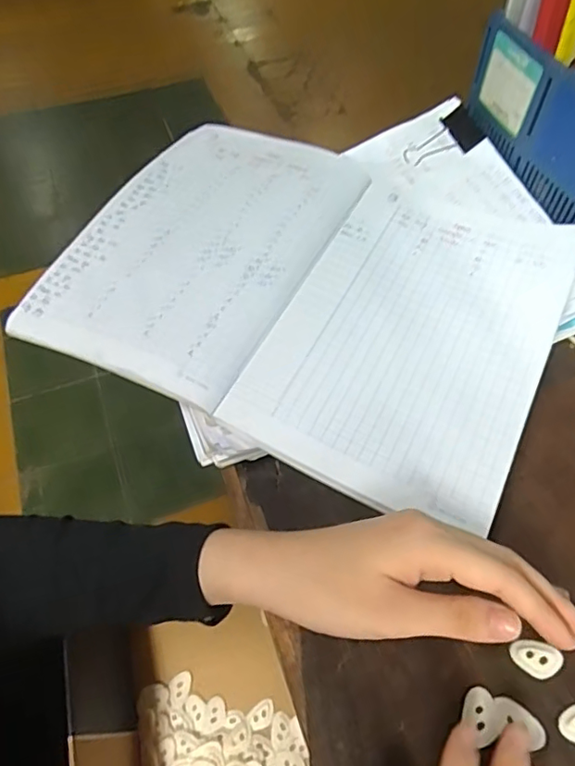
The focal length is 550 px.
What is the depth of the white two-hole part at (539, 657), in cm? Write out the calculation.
Edges: (509, 645), (560, 671)
True span ≈ 3.0 cm
Span in pixels = √((560 − 509)² + (671 − 645)²) = 57 px
Distance from the camera = focal length × true span / span in pixels = 550 × 3.0 / 57 = 28.9 cm
